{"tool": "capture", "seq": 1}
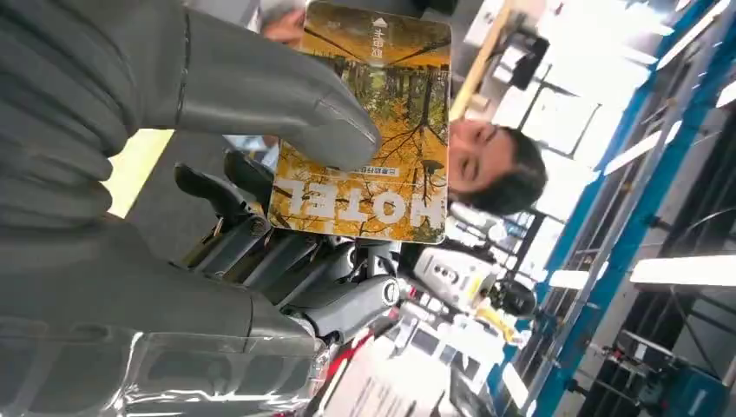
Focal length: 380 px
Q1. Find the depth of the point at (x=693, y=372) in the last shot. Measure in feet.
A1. 5 feet

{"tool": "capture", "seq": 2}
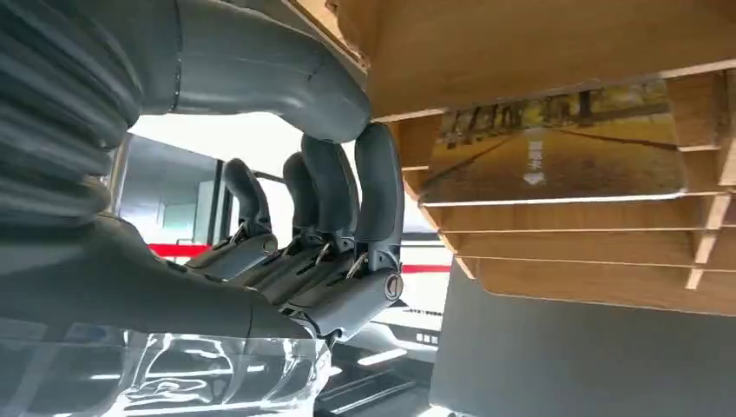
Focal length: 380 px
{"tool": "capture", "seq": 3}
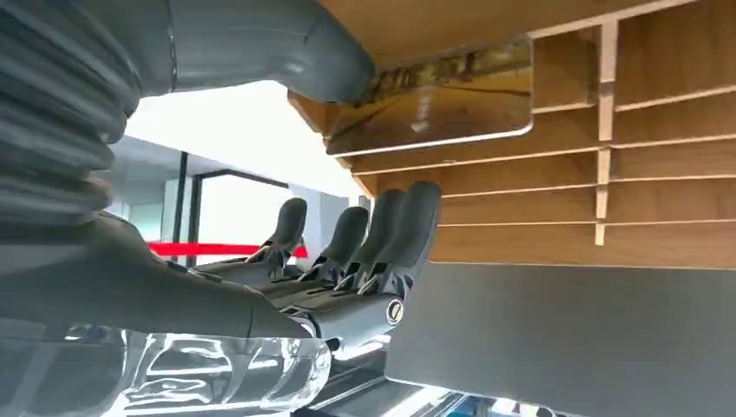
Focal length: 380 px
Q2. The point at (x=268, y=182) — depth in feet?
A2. 12 feet

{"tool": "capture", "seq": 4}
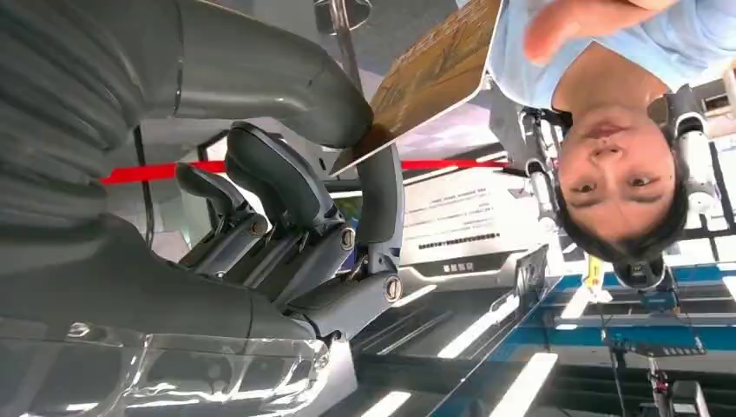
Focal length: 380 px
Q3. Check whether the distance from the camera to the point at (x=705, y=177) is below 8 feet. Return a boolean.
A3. True

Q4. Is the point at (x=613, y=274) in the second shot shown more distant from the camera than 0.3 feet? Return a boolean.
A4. True

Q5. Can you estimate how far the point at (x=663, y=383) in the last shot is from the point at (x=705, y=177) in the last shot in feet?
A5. 3 feet

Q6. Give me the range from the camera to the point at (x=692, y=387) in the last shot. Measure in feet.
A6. 5 feet

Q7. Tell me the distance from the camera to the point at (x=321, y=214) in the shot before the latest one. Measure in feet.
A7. 5 feet

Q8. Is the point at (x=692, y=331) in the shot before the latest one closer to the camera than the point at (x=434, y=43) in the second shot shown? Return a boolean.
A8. False

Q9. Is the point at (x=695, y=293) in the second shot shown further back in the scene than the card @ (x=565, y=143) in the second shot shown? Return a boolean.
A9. True

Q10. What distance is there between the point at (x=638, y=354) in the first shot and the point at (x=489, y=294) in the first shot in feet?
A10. 2 feet

